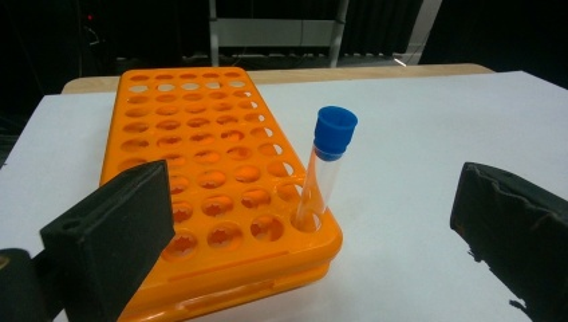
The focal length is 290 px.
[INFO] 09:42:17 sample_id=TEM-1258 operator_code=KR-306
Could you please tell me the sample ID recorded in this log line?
TEM-1258
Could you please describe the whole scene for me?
An orange rack with rows of round holes sits on a white surface, with a clear, blue-capped tube standing in a hole near its front right corner. Two dark gripper fingers reach in from the left and right edges. The background is mostly dark, with a pale metal frame behind the table.
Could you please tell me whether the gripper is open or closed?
It is open.
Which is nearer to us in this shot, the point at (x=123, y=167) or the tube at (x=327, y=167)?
the tube at (x=327, y=167)
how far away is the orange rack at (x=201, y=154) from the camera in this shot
around 20.0 cm
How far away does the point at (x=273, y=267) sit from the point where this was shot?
around 14.5 cm
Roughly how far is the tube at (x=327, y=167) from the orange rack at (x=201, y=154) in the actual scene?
around 10.4 cm
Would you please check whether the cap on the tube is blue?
Yes, the tube has a blue cap.
